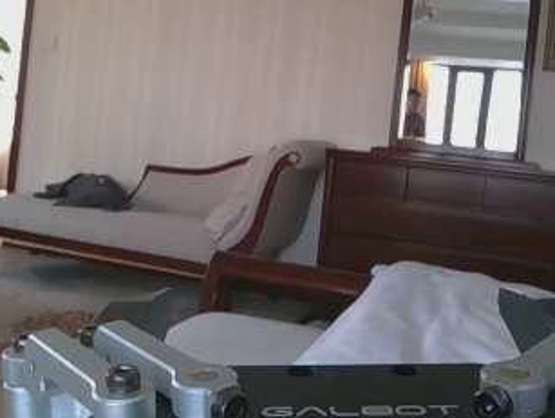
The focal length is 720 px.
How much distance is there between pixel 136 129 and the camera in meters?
4.226

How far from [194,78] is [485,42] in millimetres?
1640

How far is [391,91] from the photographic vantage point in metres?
3.766

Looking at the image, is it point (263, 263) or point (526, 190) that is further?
point (526, 190)

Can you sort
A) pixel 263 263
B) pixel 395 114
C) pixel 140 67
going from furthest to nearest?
pixel 140 67, pixel 395 114, pixel 263 263

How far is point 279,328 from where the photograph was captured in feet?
5.988

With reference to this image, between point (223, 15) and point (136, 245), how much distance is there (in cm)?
142.0

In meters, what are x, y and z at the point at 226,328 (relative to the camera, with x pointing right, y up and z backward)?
(-0.123, -0.290, -1.798)

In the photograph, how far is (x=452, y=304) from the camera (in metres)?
1.491

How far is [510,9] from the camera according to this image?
138.27 inches

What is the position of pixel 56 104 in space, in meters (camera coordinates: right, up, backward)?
(-1.349, 0.647, -4.370)

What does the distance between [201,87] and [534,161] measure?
1.874 m

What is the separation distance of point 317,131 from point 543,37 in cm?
127.6

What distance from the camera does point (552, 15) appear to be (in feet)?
11.435

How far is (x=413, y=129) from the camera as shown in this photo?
3716 mm

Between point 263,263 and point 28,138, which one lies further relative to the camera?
point 28,138

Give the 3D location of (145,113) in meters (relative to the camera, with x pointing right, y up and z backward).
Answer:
(-0.776, 0.570, -4.203)

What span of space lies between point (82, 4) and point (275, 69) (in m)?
1.308

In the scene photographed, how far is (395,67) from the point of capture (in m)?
3.755

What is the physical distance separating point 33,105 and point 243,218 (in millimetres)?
1863

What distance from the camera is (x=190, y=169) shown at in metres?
4.078

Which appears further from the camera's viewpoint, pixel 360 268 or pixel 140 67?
pixel 140 67

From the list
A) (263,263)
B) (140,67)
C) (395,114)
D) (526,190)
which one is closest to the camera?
(263,263)
